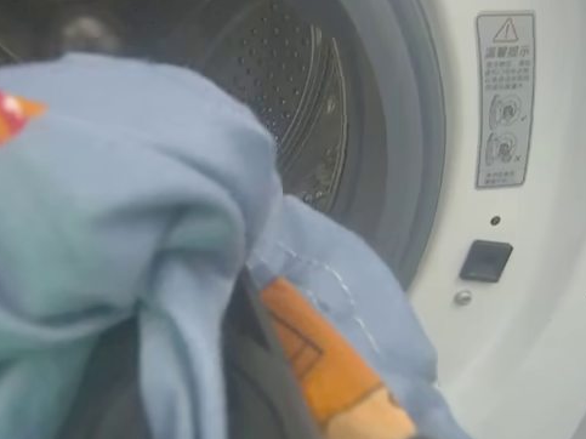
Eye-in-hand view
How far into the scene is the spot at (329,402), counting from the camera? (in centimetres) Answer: 8.7 cm
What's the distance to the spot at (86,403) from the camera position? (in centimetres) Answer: 6.8 cm
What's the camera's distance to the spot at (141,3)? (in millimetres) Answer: 535 mm
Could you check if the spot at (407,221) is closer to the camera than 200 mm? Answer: no
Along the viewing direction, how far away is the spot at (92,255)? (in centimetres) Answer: 6.3 cm
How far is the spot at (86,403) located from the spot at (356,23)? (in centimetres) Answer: 20.8 cm
